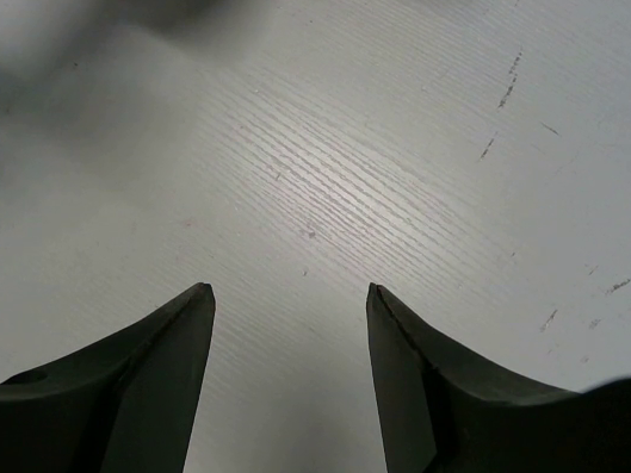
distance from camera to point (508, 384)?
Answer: 7.4 centimetres.
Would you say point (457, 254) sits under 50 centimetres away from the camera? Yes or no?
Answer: Yes.
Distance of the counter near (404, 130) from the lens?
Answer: 27.9 centimetres.
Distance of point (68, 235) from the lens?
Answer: 28.5 centimetres.
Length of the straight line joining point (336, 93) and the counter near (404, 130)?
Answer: 4.7 centimetres.
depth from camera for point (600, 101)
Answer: 27.4 centimetres.
